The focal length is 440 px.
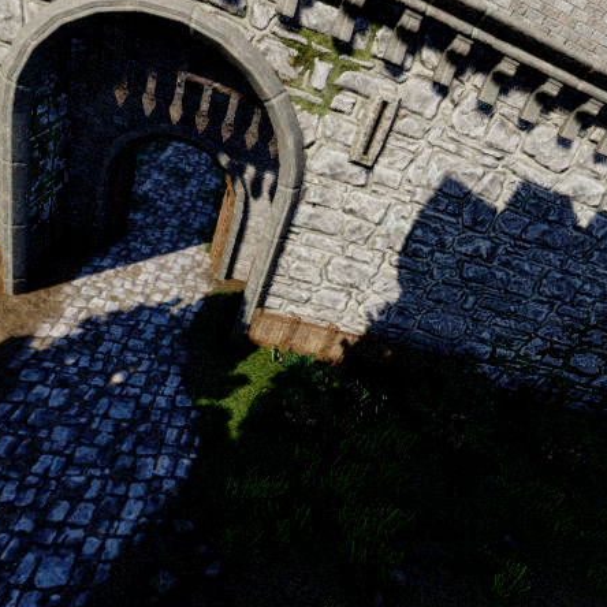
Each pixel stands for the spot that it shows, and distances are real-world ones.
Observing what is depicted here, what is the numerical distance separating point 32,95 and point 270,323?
6.40 m

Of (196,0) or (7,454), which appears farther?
(7,454)

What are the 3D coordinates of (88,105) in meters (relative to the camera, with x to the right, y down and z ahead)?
(-4.91, -4.60, 10.56)

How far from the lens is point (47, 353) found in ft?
31.0

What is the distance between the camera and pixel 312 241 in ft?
32.2

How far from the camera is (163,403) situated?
9269mm

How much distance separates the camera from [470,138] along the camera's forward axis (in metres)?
8.43

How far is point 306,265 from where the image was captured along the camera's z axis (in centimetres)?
1019

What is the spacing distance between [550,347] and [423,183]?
6597 millimetres

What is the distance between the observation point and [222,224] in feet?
42.5

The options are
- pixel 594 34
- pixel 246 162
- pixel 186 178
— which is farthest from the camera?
pixel 186 178

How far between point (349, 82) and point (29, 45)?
17.3 feet

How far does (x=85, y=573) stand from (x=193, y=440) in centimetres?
255

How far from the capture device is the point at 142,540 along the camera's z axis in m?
7.25

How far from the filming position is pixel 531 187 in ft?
29.7

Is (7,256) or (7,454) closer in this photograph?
(7,454)

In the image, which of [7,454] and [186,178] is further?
[186,178]

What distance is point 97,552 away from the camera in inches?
275

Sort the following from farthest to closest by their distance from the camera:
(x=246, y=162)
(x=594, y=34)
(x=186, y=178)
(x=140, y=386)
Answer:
(x=186, y=178) → (x=246, y=162) → (x=140, y=386) → (x=594, y=34)

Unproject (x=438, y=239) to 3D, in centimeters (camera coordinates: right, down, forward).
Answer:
(316, -149, 982)

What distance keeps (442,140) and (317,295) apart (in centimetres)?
456

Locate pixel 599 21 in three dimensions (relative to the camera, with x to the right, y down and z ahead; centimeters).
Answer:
(510, -487, 672)

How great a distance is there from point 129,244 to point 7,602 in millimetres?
8884
